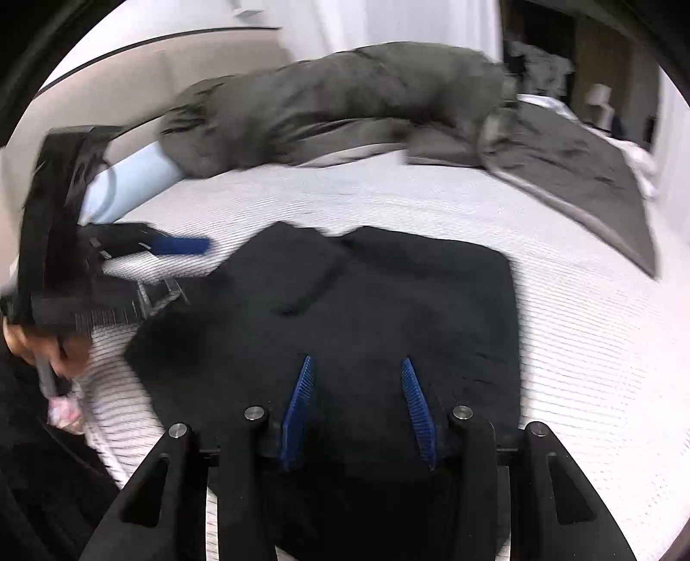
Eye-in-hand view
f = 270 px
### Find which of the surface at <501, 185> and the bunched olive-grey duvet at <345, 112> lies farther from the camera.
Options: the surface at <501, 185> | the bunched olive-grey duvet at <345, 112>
the bunched olive-grey duvet at <345, 112>

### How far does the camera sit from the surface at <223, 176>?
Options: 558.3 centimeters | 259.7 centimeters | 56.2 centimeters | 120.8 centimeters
56.2 centimeters

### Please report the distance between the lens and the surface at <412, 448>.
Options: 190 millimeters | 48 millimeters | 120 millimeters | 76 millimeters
120 millimeters

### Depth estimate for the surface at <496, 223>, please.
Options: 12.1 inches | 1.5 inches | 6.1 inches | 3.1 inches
12.1 inches

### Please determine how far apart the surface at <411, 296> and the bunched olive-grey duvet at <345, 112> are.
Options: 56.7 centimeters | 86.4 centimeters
56.7 centimeters

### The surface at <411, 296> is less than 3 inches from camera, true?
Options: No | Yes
No

